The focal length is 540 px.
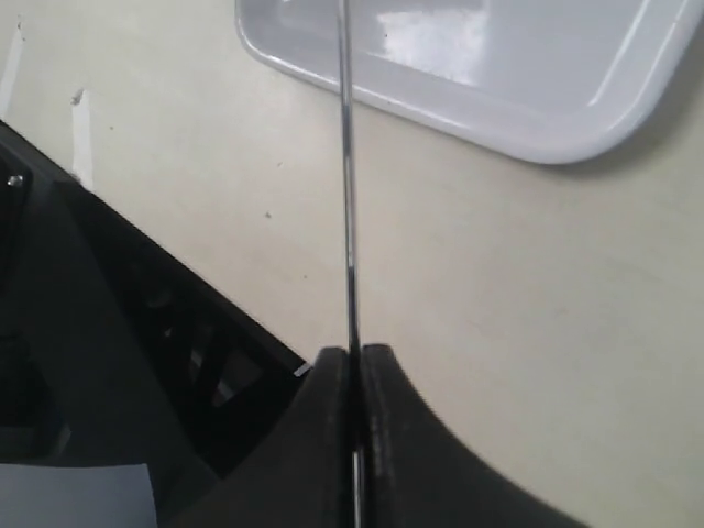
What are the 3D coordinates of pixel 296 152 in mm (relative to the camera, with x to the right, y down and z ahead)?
(-26, -43, 258)

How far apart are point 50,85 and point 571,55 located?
352 millimetres

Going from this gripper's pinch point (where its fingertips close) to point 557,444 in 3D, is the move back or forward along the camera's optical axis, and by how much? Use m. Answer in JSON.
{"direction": "forward", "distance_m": 0.067}

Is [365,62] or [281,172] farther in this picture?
[281,172]

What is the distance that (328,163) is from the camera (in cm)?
24.7

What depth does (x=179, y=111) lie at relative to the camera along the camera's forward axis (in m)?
0.31

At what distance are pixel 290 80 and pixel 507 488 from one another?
22.8 cm

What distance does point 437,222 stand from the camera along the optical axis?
0.21 metres

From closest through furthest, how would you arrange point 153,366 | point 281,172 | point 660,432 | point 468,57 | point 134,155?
point 660,432, point 468,57, point 281,172, point 134,155, point 153,366

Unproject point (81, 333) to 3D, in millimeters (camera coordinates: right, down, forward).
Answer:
(-182, 63, 372)

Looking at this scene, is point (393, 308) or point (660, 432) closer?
point (660, 432)

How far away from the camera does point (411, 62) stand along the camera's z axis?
0.22 metres

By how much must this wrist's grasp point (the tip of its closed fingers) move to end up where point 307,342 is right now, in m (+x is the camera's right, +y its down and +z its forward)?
(-0.021, 0.013, 0.129)

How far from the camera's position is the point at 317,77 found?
0.24 meters

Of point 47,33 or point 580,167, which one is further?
point 47,33

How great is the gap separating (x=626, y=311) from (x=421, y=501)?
140 mm

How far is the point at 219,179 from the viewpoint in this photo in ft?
0.94

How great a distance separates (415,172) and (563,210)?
0.06m

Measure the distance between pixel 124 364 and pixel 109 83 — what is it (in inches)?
7.35

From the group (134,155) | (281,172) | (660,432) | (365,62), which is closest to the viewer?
(660,432)

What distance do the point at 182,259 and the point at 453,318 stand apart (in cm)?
16.2

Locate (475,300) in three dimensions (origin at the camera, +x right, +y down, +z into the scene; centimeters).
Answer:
(4.7, 2.2, 20.5)

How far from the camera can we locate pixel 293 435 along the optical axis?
0.267ft

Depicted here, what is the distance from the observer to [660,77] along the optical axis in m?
0.17

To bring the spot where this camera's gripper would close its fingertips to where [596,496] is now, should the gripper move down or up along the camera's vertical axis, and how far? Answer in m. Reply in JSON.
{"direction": "down", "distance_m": 0.050}

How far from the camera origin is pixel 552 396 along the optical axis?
188 mm

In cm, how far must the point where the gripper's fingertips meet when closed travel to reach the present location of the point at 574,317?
10.0
